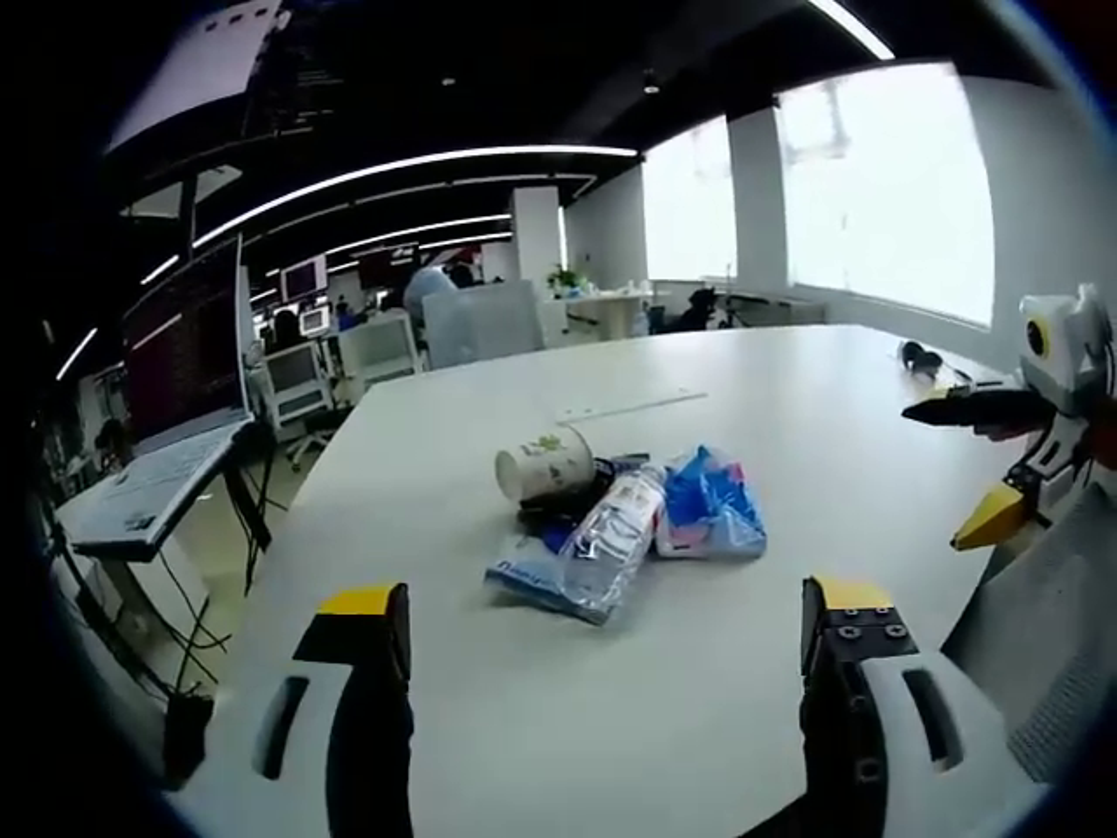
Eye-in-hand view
**Can the hand, opened 0.038 m, get around the paper cup?
[A] No
[B] Yes**
[A]

**The paper cup: how long? No need to be exact.**
0.1 m

**Which of the paper cup and the thin white strip located at (x=486, y=236) is the camera farther from?
[A] the paper cup
[B] the thin white strip**
[B]

